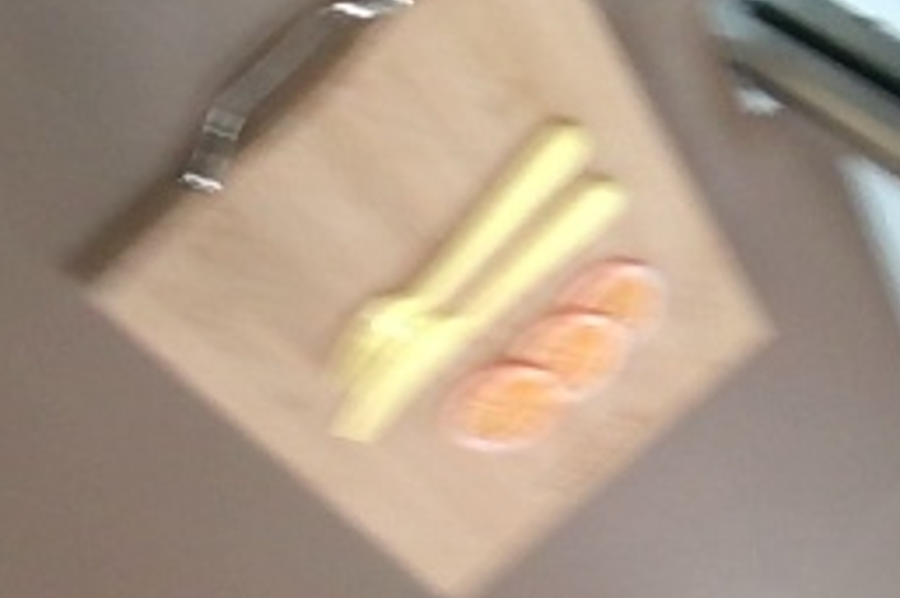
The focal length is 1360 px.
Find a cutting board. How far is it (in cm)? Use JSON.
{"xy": [236, 281], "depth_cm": 58.7}
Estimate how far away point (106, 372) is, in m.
0.607
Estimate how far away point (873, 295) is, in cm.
83.0
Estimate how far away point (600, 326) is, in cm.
70.2
